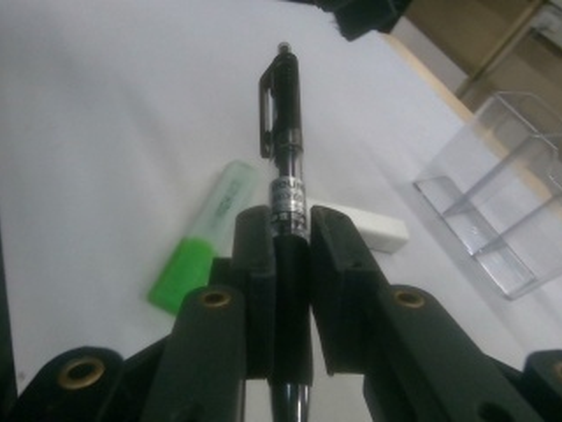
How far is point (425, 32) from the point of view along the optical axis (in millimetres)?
1748

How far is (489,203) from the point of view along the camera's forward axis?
30.7 centimetres

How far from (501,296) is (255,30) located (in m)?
0.36

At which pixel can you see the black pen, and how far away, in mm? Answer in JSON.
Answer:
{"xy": [283, 132], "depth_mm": 113}

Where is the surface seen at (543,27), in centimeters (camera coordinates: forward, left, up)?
(142.4, -93.7, 65.8)

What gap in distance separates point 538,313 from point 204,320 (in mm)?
339

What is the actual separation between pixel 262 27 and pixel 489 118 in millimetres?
275

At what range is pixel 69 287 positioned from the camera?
0.599ft

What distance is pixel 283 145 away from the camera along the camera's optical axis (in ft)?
0.35

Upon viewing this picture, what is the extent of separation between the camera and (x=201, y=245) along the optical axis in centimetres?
21.2

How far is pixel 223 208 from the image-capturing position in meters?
0.23

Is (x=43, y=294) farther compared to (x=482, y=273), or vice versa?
(x=482, y=273)

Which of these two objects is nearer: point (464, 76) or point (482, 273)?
point (482, 273)

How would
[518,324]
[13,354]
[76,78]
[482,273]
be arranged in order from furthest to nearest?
[482,273], [518,324], [76,78], [13,354]

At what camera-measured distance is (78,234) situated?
0.661 ft

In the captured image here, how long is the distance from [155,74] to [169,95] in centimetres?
2.8

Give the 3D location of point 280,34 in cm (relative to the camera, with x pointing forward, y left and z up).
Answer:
(45.3, 0.2, 21.0)

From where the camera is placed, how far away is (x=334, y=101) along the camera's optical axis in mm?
404
